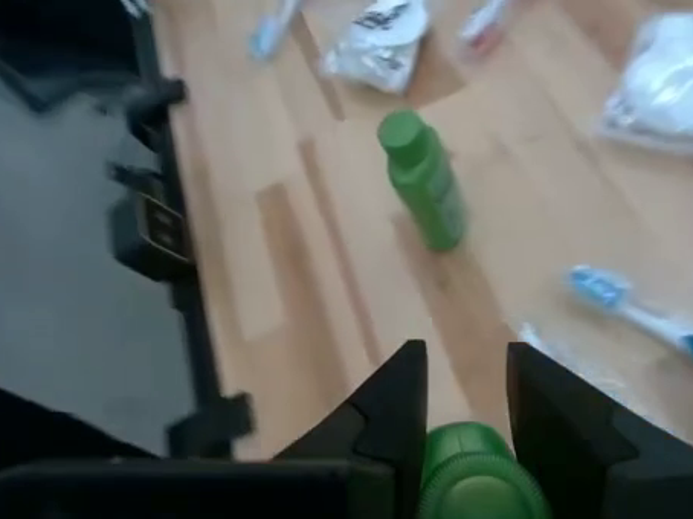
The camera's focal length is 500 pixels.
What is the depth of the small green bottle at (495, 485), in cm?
7.7
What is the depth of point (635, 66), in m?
0.30
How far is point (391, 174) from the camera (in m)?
0.25
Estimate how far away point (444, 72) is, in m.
0.37
